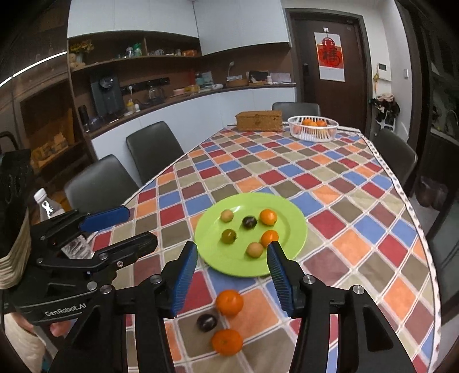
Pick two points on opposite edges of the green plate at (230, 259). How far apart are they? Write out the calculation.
Physical span ≈ 21.4 cm
Edge pixels: (194, 234), (306, 234)
Apparent span = 306 - 194 = 112 px
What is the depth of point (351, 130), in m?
0.851
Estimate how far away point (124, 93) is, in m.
1.164
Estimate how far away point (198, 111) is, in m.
1.575
